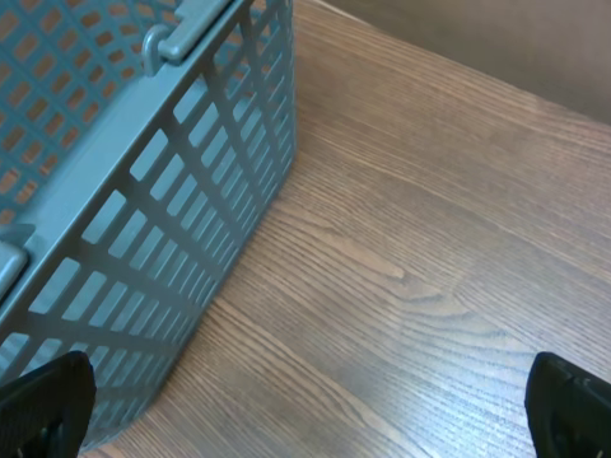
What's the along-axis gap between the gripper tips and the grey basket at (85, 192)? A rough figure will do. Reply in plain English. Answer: Still 7 cm.
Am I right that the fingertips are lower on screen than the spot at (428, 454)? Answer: No.
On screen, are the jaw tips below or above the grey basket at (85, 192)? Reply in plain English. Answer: In the frame, the jaw tips are below the grey basket at (85, 192).
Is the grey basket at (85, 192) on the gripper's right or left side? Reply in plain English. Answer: Pretty sure it's left.
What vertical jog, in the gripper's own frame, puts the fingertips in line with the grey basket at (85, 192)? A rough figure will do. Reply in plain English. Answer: Move 2 cm up.
